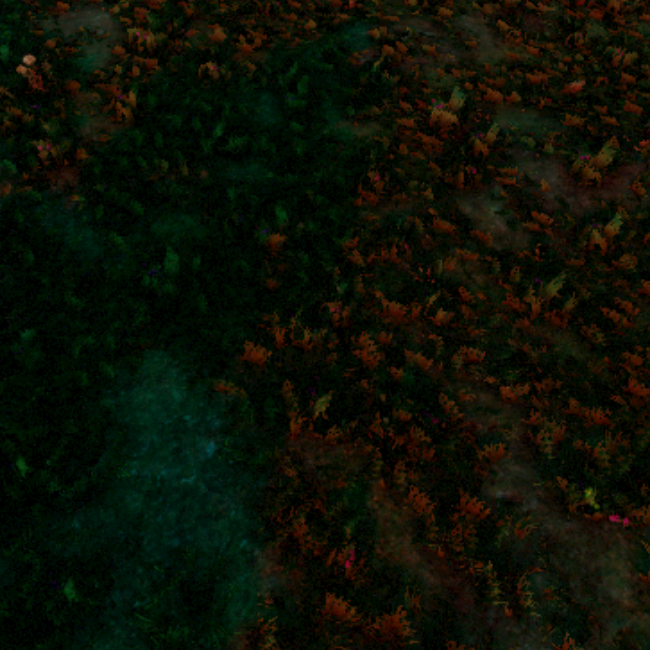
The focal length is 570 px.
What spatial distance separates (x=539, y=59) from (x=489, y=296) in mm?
5349

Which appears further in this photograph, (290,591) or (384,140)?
(384,140)

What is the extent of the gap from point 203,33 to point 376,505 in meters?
8.19

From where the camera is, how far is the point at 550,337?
20.7 ft

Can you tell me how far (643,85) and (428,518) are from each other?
7.77 meters

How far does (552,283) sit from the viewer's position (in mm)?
6319

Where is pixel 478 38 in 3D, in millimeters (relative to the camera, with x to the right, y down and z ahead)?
(2764, -5153, 9442)

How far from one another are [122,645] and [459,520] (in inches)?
119

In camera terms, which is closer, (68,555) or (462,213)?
(68,555)

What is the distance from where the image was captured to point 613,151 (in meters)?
7.06

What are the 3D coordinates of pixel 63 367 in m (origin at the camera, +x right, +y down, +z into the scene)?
(-2.75, 0.39, 6.55)

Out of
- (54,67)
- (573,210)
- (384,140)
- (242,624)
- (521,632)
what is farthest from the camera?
(54,67)

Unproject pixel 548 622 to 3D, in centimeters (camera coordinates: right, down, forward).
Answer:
(182, 234, 483)

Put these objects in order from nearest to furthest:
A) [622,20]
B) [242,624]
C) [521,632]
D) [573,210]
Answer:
1. [521,632]
2. [242,624]
3. [573,210]
4. [622,20]

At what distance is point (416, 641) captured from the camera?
4953mm

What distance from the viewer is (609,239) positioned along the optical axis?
22.7ft

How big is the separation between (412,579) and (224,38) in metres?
8.33

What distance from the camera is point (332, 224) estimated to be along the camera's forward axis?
7303 mm

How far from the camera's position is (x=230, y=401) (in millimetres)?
5978

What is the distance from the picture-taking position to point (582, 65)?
9.03 m

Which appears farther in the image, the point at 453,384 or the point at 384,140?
the point at 384,140

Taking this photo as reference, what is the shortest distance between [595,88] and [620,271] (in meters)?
3.80

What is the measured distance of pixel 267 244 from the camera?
7214 mm
